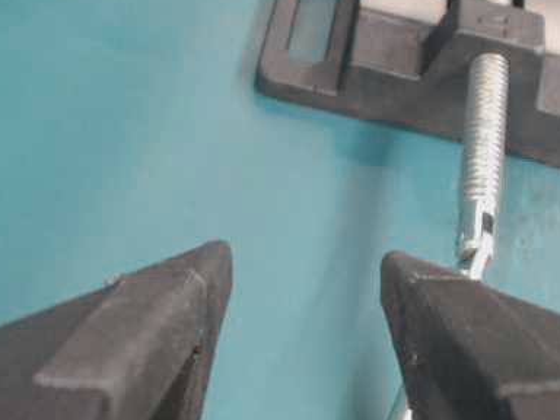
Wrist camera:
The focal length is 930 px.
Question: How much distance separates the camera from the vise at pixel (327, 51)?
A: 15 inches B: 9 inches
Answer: A

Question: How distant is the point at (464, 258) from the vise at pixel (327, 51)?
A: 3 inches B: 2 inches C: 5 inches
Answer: C

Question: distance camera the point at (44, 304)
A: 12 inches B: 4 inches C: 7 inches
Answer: A

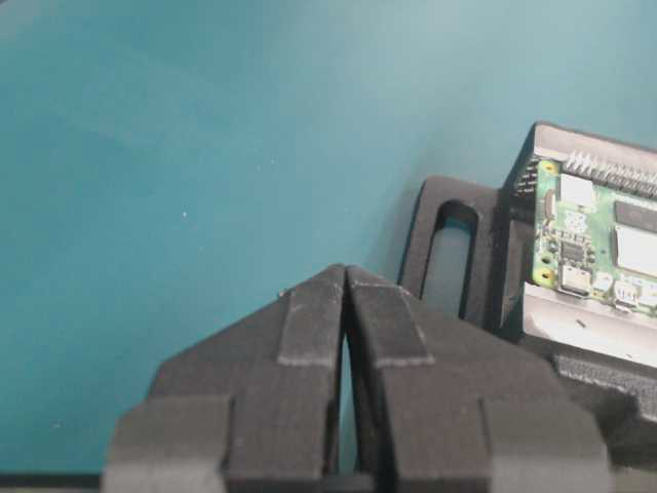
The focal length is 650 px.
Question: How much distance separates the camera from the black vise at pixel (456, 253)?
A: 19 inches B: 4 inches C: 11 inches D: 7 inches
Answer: C

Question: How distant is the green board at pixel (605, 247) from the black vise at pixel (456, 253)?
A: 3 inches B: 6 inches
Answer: A

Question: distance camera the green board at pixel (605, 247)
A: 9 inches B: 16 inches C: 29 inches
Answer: A

